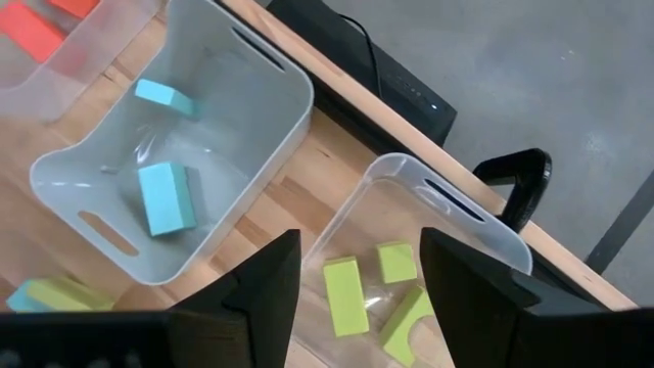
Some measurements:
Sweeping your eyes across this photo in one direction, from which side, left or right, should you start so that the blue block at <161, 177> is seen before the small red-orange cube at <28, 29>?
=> right
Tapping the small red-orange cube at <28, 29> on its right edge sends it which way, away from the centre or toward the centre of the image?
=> away from the centre
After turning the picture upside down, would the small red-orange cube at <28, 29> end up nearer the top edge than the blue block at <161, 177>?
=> no
